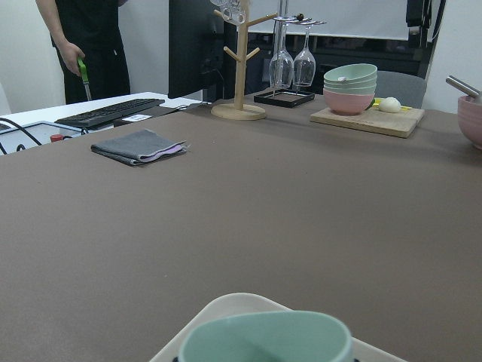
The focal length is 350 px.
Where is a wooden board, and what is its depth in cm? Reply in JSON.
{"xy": [399, 124], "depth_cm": 84.8}
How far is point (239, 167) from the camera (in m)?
0.576
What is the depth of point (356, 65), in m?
0.943
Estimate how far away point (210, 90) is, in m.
1.165
